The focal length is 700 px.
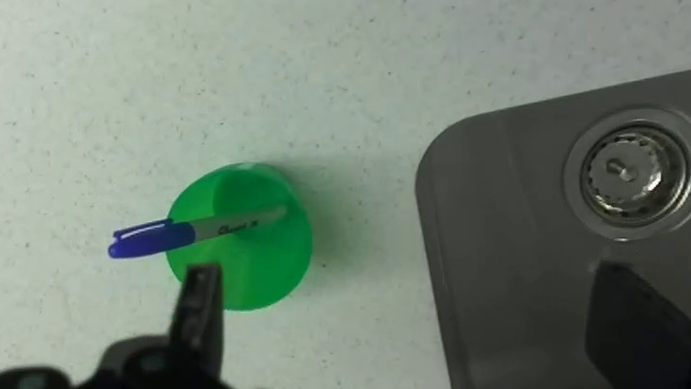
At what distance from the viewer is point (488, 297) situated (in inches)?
18.02

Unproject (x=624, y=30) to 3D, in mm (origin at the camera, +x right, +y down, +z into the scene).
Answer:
(156, -93, 417)

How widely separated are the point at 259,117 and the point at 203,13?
69 millimetres

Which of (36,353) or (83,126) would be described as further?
(36,353)

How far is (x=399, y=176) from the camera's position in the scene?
433 mm

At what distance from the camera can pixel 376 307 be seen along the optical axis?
0.454 metres

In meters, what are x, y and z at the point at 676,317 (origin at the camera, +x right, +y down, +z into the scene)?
(0.062, 0.023, 0.139)

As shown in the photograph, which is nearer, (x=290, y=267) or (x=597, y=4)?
(x=290, y=267)

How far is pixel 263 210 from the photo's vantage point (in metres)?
0.393

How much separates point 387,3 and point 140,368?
0.333m

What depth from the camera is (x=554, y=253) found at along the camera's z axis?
0.453 m

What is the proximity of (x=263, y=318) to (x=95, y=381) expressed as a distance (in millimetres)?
343

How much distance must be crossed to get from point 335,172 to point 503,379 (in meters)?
0.181

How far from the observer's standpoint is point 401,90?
0.420 m

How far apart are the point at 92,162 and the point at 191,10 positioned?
0.372 ft

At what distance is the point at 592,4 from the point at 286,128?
18.7 cm

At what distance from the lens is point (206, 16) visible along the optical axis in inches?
16.00

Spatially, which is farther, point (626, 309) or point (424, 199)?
point (424, 199)

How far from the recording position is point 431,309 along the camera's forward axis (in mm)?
455

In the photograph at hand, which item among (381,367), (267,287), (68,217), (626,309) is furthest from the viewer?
(381,367)

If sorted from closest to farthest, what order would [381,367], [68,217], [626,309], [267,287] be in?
1. [626,309]
2. [267,287]
3. [68,217]
4. [381,367]

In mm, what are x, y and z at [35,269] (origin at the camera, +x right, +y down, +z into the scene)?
(-205, 50, 442)

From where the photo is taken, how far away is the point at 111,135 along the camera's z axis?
0.422m
